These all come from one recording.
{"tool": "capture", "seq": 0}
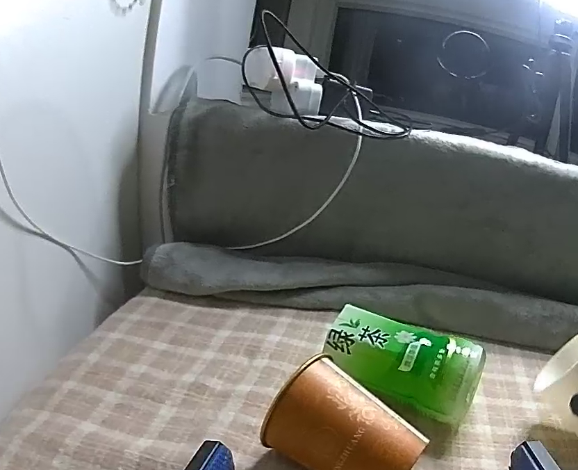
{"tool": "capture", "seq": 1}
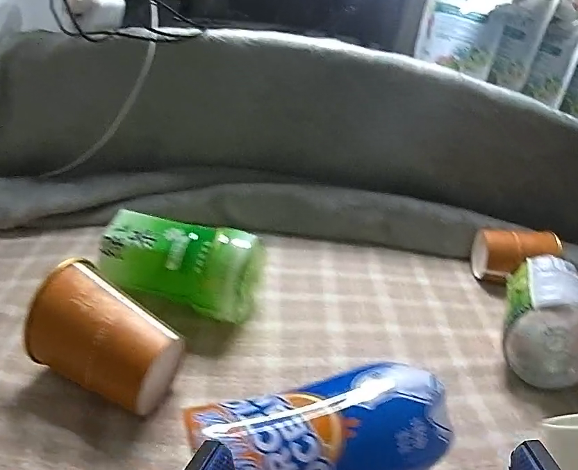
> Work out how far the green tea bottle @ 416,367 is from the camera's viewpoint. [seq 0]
I'd estimate 275 millimetres.
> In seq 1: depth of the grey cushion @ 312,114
Close to 427 millimetres.
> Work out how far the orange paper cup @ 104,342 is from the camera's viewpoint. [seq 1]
It's about 206 millimetres away.
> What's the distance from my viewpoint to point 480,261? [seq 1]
Approximately 412 millimetres.
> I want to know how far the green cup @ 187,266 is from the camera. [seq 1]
Somewhere near 282 millimetres.
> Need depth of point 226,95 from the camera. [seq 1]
Its depth is about 415 millimetres.
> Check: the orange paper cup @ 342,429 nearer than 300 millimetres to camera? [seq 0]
yes
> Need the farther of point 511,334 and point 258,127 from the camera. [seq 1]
point 258,127
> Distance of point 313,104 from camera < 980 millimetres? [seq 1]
yes
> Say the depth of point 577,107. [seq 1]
522 millimetres or so.
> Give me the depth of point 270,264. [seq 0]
That's 456 millimetres.
